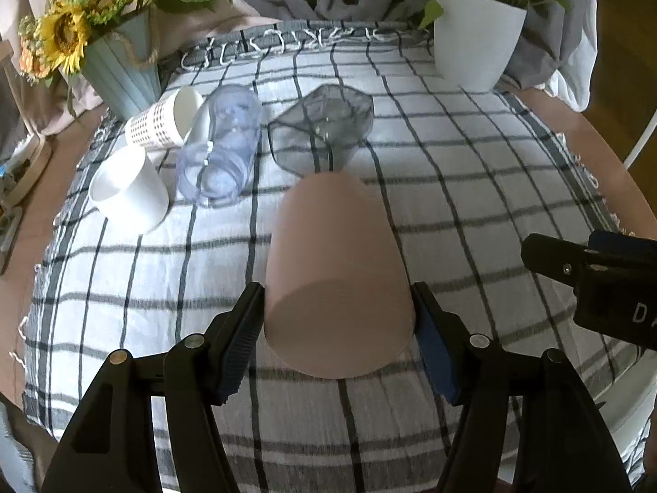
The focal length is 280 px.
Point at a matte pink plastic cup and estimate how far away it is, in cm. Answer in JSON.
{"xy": [335, 271], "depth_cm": 10.2}
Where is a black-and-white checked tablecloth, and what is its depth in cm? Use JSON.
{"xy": [476, 180], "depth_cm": 24.9}
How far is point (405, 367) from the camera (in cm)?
15.8
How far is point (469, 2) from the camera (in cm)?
24.3
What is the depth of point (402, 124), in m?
0.299
